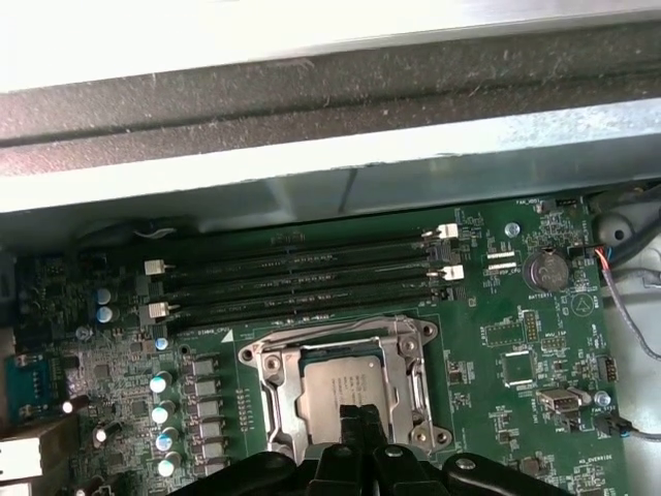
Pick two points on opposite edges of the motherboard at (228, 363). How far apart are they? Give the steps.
Real size ≈ 30.5 cm
Edge pixels: (8, 375), (607, 345)
Size in the image = √((607 − 8)² + (375 − 345)²) = 600 px
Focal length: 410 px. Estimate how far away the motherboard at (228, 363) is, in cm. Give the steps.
Distance from the camera = focal length × real size / size in the image = 410 × 30.5 / 600 = 20.8 cm
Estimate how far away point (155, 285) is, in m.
0.191
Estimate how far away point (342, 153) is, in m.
0.065
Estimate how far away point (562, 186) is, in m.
0.211
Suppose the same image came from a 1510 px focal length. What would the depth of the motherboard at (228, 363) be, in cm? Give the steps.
Distance from the camera = focal length × real size / size in the image = 1510 × 30.5 / 600 = 76.8 cm
